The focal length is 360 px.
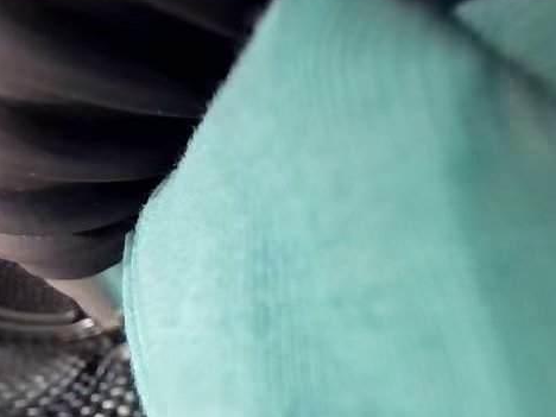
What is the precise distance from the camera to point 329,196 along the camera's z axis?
4.4cm

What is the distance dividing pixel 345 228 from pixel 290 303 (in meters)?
0.012

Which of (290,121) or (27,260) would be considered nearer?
(290,121)

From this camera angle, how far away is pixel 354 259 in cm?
4.3

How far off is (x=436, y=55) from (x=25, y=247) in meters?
0.089

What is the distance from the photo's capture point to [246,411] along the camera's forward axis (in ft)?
0.157

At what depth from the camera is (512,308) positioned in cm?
3.7

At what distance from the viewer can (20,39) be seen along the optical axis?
2.30 inches

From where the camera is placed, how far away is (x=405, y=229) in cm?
4.1

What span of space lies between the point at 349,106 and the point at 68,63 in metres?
0.036

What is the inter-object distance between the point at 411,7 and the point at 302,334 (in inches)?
1.59

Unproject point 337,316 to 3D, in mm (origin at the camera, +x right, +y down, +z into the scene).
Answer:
(7, 13, 44)

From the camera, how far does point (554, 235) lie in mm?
37

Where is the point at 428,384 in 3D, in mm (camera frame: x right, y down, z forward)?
(17, 20, 40)

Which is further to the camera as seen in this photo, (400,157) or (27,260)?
(27,260)

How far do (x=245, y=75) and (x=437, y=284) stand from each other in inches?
1.38

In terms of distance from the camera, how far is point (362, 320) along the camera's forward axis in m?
0.043

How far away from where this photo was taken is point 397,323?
1.63 inches

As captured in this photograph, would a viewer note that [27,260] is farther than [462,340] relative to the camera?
Yes

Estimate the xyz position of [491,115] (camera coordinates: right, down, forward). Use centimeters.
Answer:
(2.2, -1.0, 3.9)
